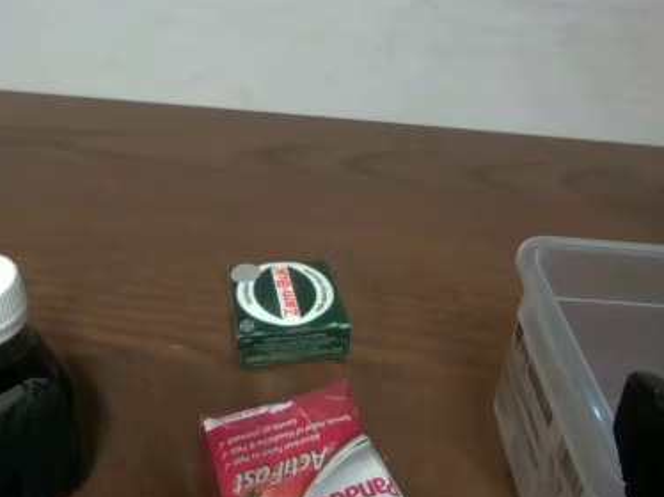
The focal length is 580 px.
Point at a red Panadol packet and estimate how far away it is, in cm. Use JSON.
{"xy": [299, 467], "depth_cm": 23.1}
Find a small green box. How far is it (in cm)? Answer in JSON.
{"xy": [292, 316], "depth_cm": 32.0}
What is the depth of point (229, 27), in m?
0.567
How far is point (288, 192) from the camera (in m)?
0.483
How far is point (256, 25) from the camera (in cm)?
56.6
